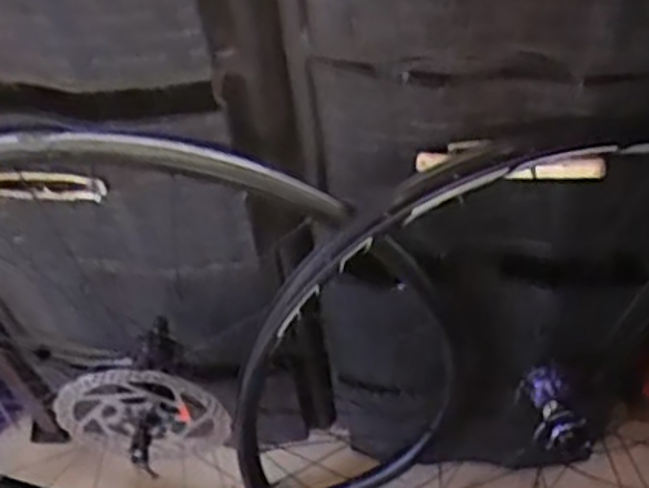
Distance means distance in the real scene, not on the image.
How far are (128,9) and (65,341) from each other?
481 mm

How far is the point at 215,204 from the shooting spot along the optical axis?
28.46 inches

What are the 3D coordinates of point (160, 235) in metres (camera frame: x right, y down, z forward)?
(-0.133, -0.005, 0.747)

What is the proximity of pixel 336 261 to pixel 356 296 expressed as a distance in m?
0.126

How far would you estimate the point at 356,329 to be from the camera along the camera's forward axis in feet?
2.747

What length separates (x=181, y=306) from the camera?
2.894ft

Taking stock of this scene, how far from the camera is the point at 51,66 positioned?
623 mm

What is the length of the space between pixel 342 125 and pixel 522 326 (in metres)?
0.251

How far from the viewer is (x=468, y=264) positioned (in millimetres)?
776

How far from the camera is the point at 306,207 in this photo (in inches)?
26.55

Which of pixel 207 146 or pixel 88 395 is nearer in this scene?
pixel 207 146

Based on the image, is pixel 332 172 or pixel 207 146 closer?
pixel 207 146

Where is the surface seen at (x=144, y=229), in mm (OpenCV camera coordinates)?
(-143, -10, 739)

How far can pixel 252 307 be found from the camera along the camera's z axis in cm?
87.3

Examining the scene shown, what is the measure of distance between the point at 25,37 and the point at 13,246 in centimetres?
21.9

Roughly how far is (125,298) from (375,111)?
332 mm

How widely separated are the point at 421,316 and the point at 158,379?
235mm

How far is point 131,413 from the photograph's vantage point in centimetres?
81.9

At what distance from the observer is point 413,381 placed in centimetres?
86.0

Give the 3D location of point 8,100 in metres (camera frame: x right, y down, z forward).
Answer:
(-0.218, -0.097, 0.657)
